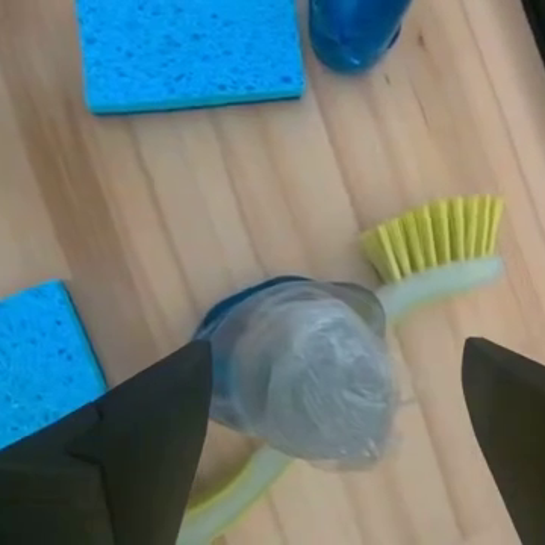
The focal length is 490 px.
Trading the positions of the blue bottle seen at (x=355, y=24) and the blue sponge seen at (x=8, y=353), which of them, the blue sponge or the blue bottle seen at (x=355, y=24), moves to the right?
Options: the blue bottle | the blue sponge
the blue sponge
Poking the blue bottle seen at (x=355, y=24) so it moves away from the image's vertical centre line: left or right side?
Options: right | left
left
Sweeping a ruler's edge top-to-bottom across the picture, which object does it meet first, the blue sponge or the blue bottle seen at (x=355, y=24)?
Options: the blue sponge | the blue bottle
the blue bottle
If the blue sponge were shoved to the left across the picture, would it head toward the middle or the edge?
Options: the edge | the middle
the edge
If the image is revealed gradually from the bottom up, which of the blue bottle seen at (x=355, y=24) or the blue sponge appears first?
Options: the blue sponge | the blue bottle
the blue sponge
